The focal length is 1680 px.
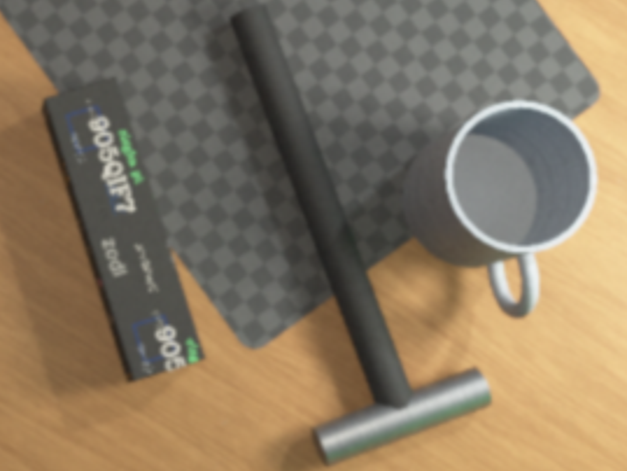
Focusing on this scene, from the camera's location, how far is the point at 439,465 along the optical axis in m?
1.083

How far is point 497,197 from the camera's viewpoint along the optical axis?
3.627 feet

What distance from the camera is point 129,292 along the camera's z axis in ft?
3.325

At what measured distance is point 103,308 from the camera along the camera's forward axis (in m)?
1.050

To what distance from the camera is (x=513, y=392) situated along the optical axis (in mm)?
1098

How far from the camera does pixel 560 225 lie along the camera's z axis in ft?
3.423
